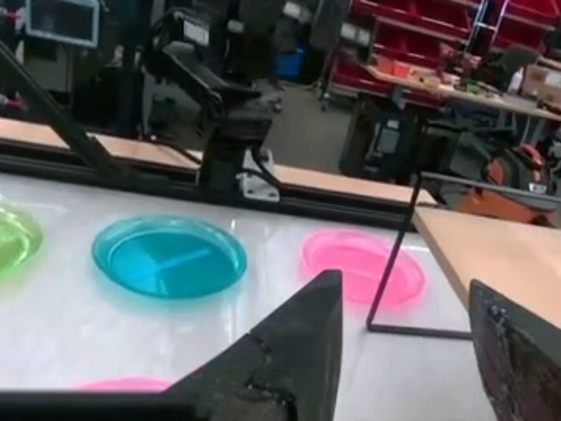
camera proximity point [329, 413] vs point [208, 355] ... point [329, 413]
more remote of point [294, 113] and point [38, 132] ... point [294, 113]
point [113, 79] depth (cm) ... 271.5
